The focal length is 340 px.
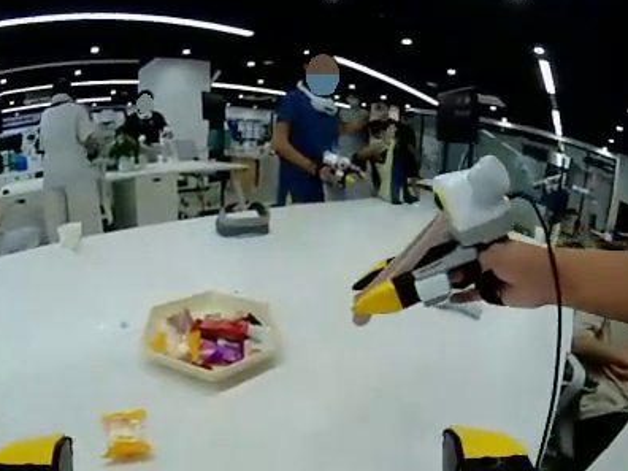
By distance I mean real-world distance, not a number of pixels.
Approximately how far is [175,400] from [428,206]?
1.841 metres

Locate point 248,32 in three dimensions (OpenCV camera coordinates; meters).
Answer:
(-0.752, -2.823, 3.967)

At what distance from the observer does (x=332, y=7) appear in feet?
11.823

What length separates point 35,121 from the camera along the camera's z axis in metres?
4.448

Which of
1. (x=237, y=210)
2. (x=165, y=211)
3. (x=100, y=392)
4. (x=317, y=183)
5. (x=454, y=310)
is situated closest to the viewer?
(x=100, y=392)

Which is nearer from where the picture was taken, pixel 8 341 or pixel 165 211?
pixel 8 341

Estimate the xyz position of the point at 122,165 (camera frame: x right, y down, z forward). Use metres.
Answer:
(-1.761, -0.716, 2.769)

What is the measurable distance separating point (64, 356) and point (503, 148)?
6.697 meters

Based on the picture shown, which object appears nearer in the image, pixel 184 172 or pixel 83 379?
pixel 83 379

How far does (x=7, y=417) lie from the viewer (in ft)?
0.748

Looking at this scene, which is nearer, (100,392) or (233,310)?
(100,392)

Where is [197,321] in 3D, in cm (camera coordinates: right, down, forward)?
(-17.5, 12.9, 47.4)

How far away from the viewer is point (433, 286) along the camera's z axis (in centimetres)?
29.6

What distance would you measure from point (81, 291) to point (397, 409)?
62.0cm

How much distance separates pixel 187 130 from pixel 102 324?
5654mm

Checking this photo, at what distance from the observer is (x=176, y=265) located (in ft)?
2.425

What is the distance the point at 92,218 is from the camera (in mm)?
2028

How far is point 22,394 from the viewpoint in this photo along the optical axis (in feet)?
0.897

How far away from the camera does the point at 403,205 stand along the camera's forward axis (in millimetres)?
1871

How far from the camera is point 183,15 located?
10.931 feet

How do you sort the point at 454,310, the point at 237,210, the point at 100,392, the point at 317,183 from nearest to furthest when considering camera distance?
1. the point at 100,392
2. the point at 454,310
3. the point at 237,210
4. the point at 317,183

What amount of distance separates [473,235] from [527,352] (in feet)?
1.374

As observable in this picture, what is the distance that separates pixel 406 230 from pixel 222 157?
361.5 centimetres
